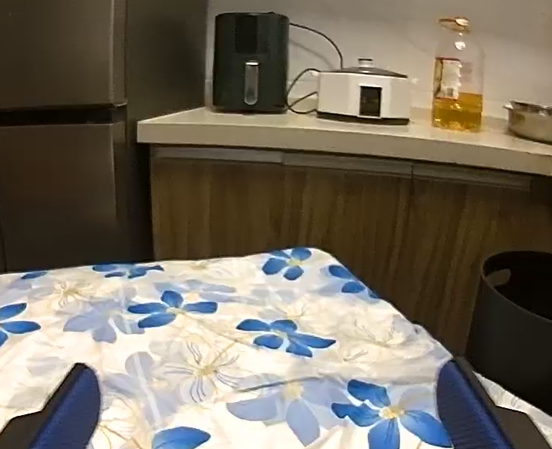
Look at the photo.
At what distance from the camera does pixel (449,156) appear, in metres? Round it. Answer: 0.97 metres
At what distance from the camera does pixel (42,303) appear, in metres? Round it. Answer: 0.50 metres
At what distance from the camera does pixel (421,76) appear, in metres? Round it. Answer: 1.45 metres
